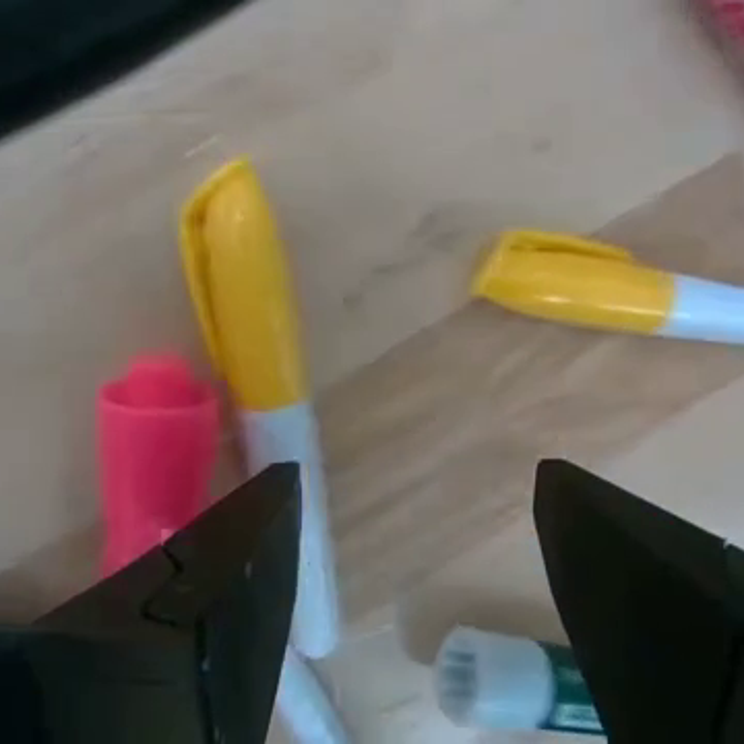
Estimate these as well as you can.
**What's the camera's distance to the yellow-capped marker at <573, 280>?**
roughly 4.6 inches

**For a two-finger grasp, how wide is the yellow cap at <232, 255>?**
roughly 0.6 inches

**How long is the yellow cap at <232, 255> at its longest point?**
roughly 1.4 inches

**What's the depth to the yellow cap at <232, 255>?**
roughly 4.0 inches

